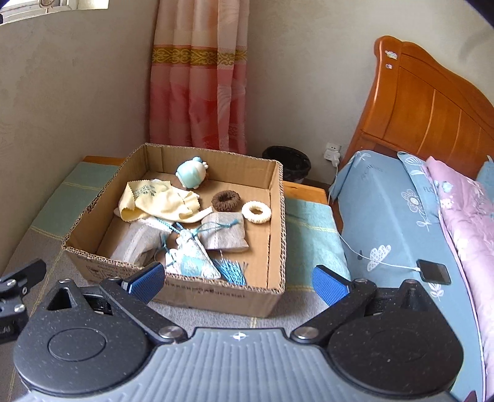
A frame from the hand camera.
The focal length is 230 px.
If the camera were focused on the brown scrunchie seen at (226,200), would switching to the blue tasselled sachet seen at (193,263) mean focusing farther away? no
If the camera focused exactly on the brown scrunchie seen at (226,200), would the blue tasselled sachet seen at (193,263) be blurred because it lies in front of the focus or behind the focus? in front of the focus
